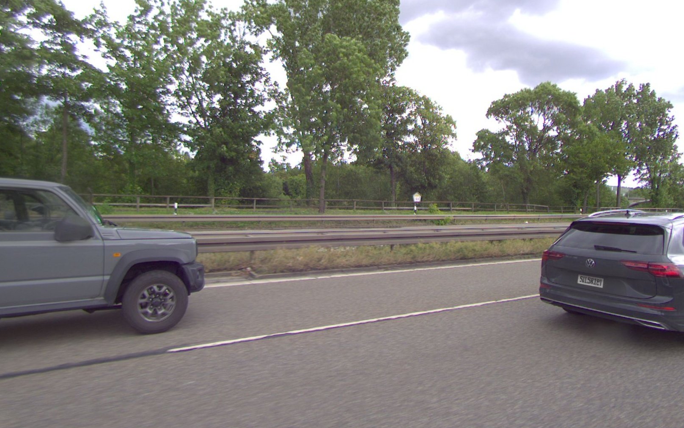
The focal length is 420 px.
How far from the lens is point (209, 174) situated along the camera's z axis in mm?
28774

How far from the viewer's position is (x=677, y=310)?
415cm

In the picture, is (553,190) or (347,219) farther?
(553,190)

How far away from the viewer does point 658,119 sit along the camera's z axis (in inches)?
2251

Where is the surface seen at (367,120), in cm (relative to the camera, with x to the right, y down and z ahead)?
(161, -566, 2612)

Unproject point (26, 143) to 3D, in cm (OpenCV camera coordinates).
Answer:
(-2247, -486, 2997)

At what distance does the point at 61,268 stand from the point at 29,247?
382 millimetres

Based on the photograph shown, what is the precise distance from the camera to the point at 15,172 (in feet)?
88.3

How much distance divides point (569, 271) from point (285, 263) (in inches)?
237

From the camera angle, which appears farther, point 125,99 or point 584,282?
point 125,99

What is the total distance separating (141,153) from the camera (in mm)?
25955

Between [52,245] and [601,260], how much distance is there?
5482mm

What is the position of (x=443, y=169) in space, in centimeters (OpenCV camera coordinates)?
(1164, -493, 4760)

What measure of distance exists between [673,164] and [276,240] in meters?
86.5

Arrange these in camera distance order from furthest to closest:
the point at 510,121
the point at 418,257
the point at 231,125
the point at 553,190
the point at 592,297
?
the point at 553,190
the point at 510,121
the point at 231,125
the point at 418,257
the point at 592,297

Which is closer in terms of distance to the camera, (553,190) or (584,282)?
(584,282)

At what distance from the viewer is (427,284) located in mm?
7696

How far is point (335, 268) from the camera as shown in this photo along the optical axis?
30.8 ft

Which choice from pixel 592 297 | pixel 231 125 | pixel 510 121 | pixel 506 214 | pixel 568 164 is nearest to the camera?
pixel 592 297

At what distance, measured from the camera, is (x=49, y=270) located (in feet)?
14.2

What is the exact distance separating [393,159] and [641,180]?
5896 cm

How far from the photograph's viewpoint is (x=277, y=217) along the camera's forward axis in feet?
79.4

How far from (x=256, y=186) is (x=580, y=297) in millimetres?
32878
